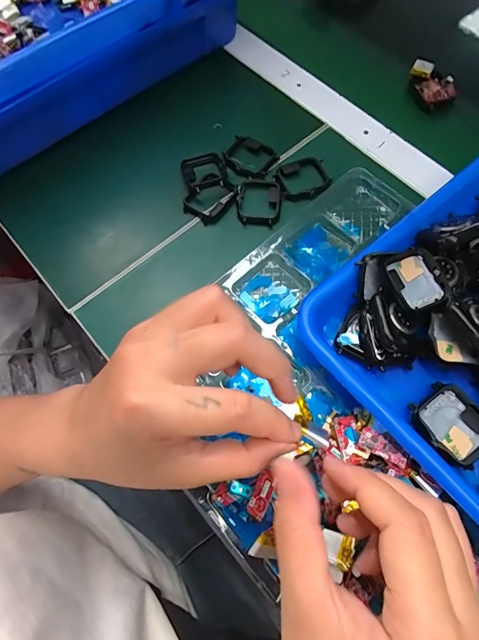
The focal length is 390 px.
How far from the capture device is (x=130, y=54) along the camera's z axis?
1.148 ft

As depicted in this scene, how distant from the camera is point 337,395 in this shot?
0.271 m

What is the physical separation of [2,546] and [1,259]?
1.499 meters

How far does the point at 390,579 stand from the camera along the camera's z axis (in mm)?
138

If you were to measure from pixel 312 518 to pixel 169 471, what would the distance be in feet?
0.217

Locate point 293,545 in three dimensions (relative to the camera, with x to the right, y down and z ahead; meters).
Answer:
(0.021, 0.087, 0.153)

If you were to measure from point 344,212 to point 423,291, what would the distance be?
0.109 m

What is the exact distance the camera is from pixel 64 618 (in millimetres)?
229

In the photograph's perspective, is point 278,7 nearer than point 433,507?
No

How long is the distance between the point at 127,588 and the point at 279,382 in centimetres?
23.3

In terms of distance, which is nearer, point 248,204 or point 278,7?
point 248,204

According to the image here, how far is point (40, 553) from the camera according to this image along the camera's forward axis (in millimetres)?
252

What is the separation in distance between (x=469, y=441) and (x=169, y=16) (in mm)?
409

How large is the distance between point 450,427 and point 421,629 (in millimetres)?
143

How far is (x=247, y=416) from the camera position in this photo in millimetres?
162

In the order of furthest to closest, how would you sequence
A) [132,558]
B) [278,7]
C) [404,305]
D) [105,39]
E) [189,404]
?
[278,7], [132,558], [105,39], [404,305], [189,404]

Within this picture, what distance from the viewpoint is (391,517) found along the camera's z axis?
0.486 ft

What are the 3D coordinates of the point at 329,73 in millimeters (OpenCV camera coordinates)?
(330, -895, 1420)

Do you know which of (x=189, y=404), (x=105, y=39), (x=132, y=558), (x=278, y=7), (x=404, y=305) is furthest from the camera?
(x=278, y=7)

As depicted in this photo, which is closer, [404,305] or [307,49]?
[404,305]

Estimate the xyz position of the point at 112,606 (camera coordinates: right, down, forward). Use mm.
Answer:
(-86, 195, 272)

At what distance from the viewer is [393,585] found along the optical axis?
137 mm

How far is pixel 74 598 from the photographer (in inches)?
9.87
